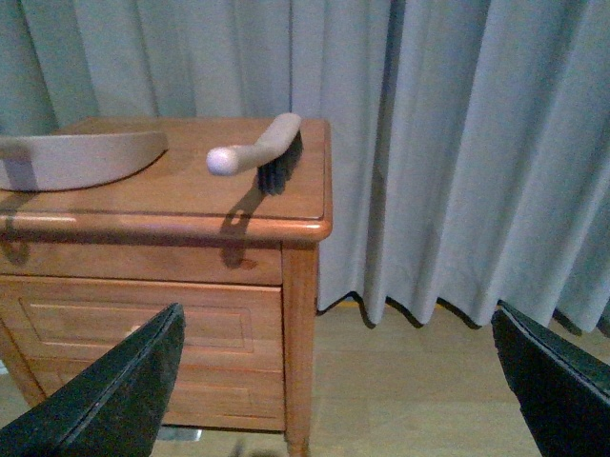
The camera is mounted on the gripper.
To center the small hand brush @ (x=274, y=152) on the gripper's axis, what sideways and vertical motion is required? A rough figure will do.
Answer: 4 centimetres left and 5 centimetres down
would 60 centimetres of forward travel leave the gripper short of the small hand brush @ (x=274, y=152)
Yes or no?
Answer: No
